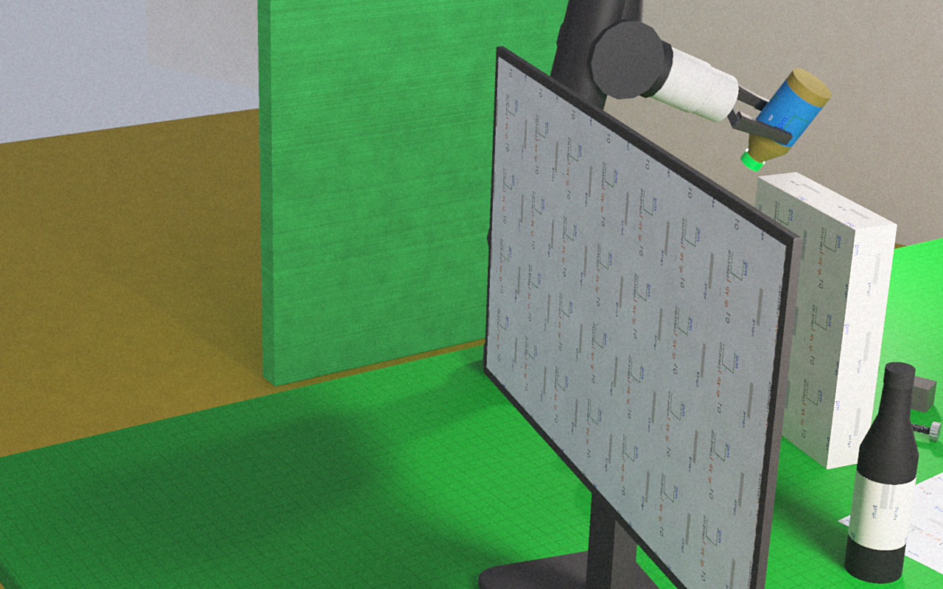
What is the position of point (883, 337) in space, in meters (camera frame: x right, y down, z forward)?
(0.570, 0.060, 2.392)

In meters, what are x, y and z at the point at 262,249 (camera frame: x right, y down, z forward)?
(-0.512, -0.109, 4.235)

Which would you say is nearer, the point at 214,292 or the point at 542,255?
the point at 542,255

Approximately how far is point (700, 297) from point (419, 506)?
60.6 cm

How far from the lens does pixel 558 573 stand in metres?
1.76

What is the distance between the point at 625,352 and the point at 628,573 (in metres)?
0.24

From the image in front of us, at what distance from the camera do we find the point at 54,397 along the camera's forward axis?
4.23m

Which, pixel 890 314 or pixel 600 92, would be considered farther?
pixel 890 314

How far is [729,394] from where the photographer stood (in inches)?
54.06

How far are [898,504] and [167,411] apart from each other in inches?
105.94

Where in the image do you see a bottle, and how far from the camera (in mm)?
[787, 115], 2214 mm

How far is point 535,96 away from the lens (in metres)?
1.69

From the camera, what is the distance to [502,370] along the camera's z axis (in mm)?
1850

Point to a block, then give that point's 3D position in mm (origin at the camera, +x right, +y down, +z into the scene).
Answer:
[923,394], at (566, 125, 2164)

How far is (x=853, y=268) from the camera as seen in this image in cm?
192.5

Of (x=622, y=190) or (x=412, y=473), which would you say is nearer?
(x=622, y=190)

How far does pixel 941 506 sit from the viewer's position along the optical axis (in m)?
1.94

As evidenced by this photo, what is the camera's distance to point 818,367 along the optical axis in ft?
6.58

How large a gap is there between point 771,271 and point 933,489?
2.594 ft
